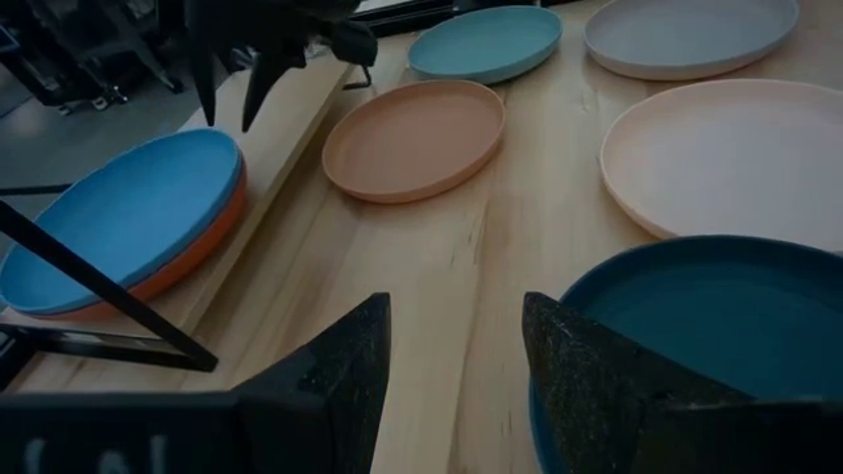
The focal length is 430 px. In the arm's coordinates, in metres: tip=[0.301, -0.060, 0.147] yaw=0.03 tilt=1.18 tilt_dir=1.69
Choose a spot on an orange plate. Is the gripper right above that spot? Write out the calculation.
Orange plate: pixel (171, 269)
Spot straight below the gripper: below the image
Error right in the image: about -0.204 m
Error up in the image: about 0.131 m
Image right, in the arm's axes = (cos(yaw), sin(yaw)) = (cos(0.03), sin(0.03)) = (1.000, 0.030)
Image up, in the arm's axes = (-sin(yaw), cos(yaw)) = (-0.030, 1.000)
Move = error right * image right + error up * image up = -0.204 * (1.000, 0.030) + 0.131 * (-0.030, 1.000) = (-0.208, 0.125) m
Goal = tip + move = (0.301, -0.060) + (-0.208, 0.125) = (0.093, 0.065) m
Length of the move = sqrt((-0.208)^2 + 0.125^2) = 0.243 m
Lined up (within 0.02 m)? 0.243 >= 0.02, so no
